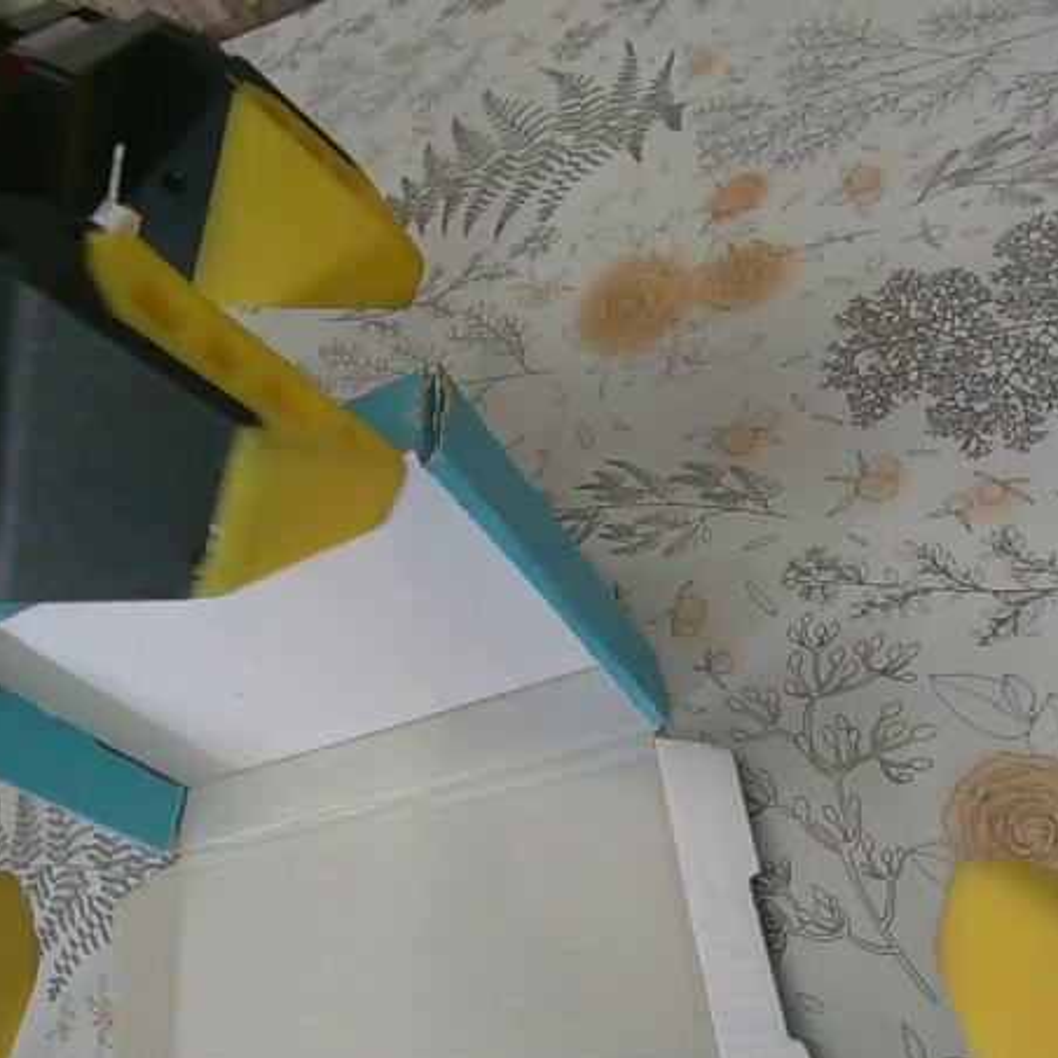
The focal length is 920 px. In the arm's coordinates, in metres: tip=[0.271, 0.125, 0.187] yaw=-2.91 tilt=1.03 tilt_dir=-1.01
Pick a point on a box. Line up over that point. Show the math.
Box: at (455, 895)
Going straight down, the gripper lands at: (818, 995)
Offset right in the image ≈ -0.103 m
Offset up in the image ≈ 0.035 m
Image right, in the arm's axes = (cos(yaw), sin(yaw)) = (cos(-2.91), sin(-2.91)) = (-0.973, -0.230)
Image up, in the arm's axes = (-sin(yaw), cos(yaw)) = (0.230, -0.973)
Move = offset right × image right + offset up × image up = -0.103 × (-0.973, -0.230) + 0.035 × (0.230, -0.973) = (0.108, -0.010) m
Target = tip + move = (0.271, 0.125) + (0.108, -0.010) = (0.379, 0.115) m
Distance to move = √(0.108² + (-0.010)²) = 0.108 m
Lined up before the move (within 0.02 m)? 0.108 ≥ 0.02, so no
